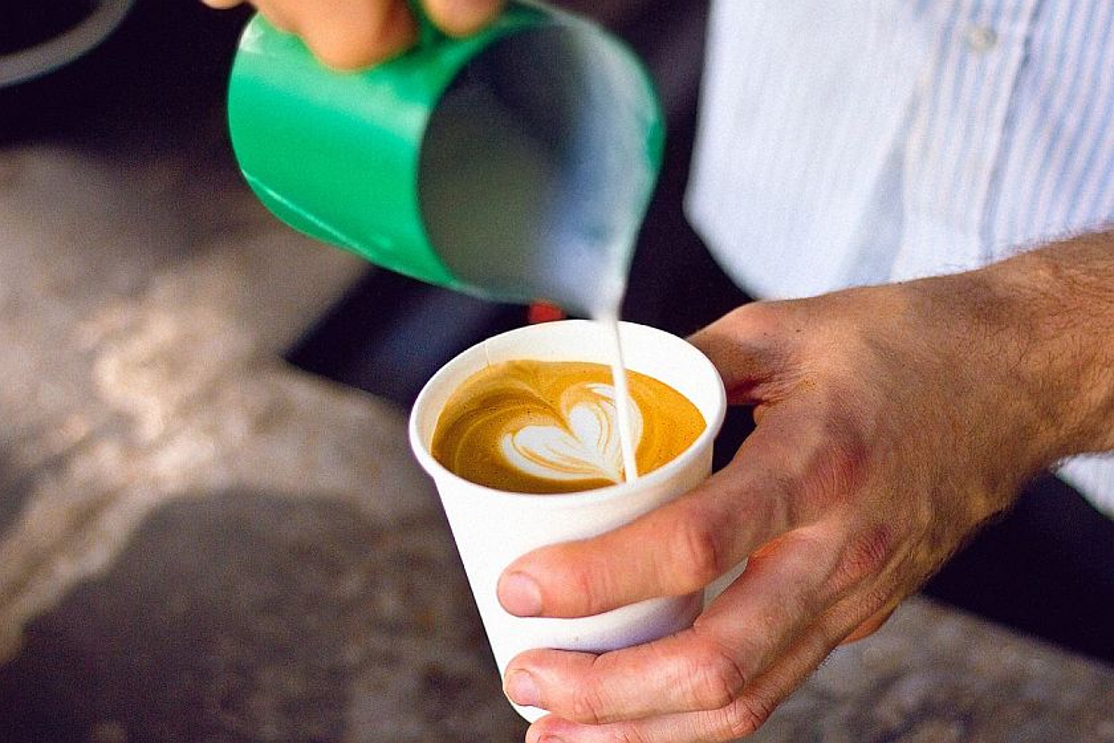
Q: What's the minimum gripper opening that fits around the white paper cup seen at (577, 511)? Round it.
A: 0.08m.
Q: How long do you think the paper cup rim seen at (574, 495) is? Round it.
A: 0.08m.
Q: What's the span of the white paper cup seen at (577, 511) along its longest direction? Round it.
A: 0.11m.
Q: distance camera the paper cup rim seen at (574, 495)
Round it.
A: 0.45m.
